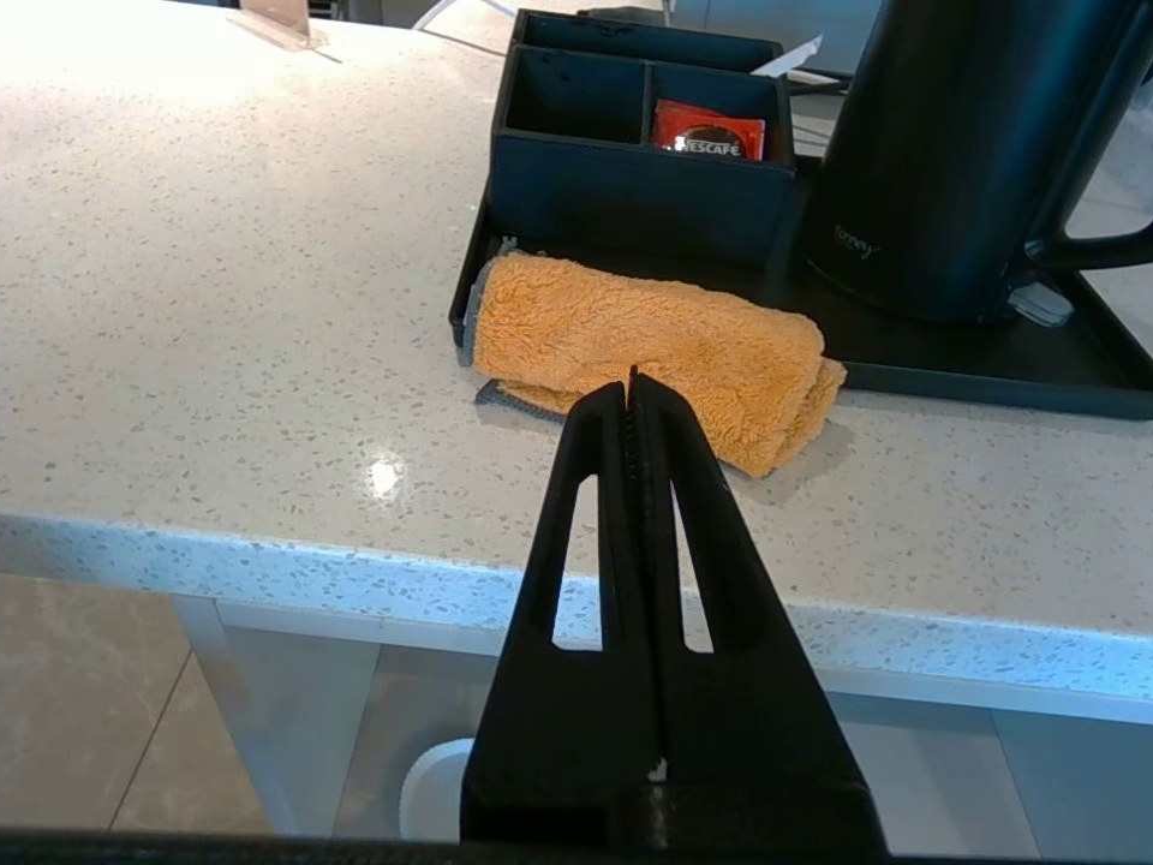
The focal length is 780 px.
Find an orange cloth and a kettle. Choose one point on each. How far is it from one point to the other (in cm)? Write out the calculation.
Orange cloth: at (575, 322), depth ~ 31.8 cm
Kettle: at (997, 79), depth ~ 33.8 cm
Gap in the image plane ~ 21.6 cm
Depth gap = 33.8 - 31.8 = 2.0 cm
Distance = sqrt(gap in the image plane**2 + depth gap**2) = sqrt(21.6**2 + 2.0**2) = 21.7 cm
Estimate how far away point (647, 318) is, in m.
0.316
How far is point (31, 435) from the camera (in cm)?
30.5
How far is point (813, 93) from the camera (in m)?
0.624
